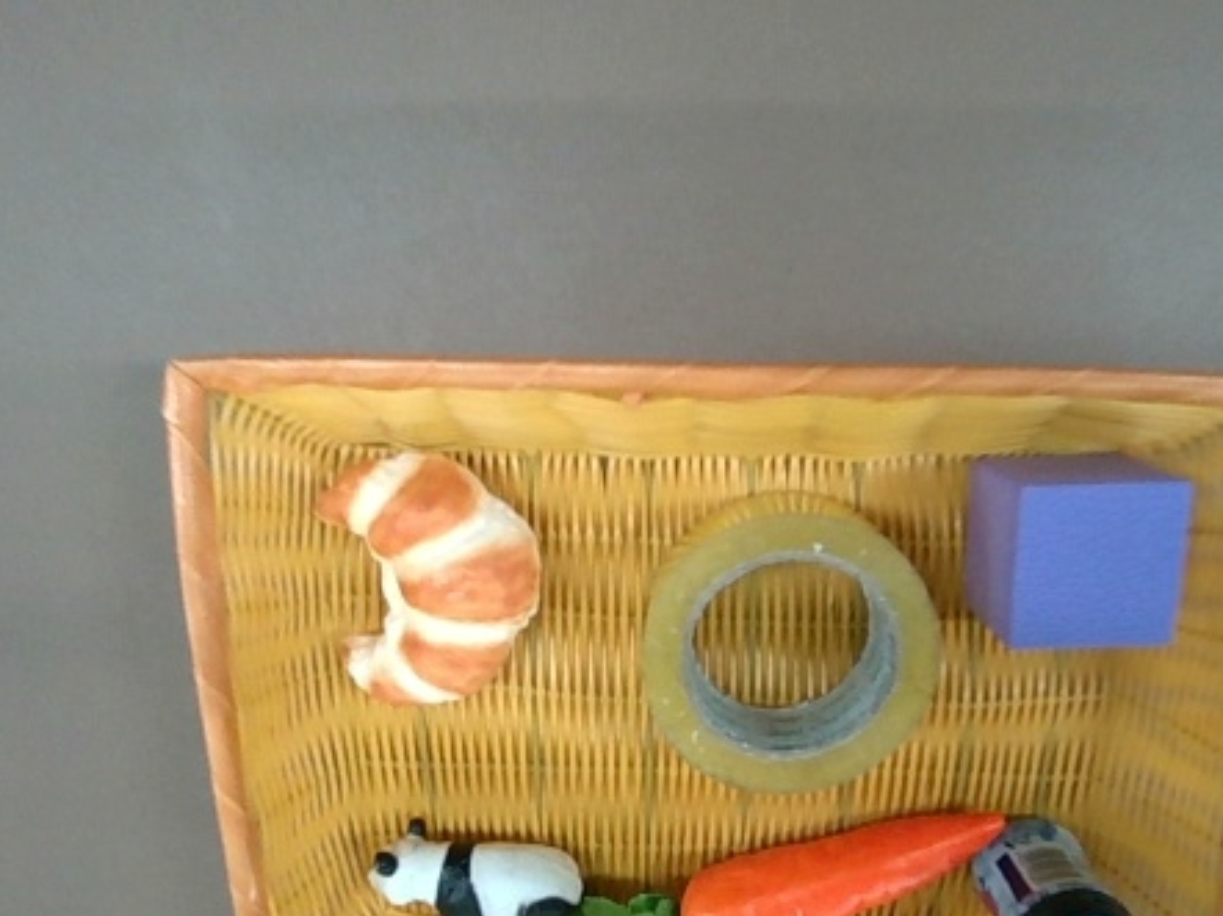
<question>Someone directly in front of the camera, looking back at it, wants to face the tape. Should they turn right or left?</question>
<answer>left</answer>
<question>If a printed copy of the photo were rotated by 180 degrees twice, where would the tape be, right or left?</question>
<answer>right</answer>
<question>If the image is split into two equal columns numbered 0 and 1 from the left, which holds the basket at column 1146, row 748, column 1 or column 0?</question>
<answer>column 1</answer>
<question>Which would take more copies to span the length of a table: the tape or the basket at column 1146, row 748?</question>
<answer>the tape</answer>
